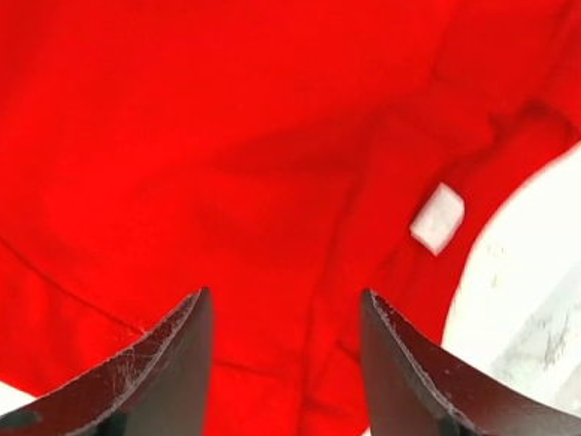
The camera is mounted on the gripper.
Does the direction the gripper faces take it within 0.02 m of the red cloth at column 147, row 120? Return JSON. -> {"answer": false}
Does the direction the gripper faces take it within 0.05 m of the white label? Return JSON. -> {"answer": false}
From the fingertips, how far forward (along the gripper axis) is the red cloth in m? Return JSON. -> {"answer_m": 0.099}
